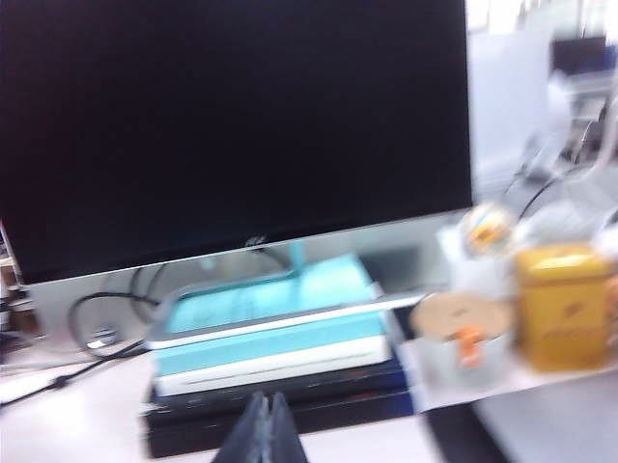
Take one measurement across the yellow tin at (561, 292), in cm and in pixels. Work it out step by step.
True span ≈ 14.2 cm
Endpoints: (559, 243), (566, 371)
Apparent span = sqrt((566 - 559)^2 + (371 - 243)^2) = 128 px
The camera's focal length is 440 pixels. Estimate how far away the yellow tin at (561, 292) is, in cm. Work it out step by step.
Depth = focal length * true span / apparent span = 440 * 14.2 / 128 = 48.8 cm
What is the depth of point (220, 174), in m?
0.481
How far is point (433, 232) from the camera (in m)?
0.705
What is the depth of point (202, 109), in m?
0.459
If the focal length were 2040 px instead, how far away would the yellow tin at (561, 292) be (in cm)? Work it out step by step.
Depth = focal length * true span / apparent span = 2040 * 14.2 / 128 = 226.3 cm
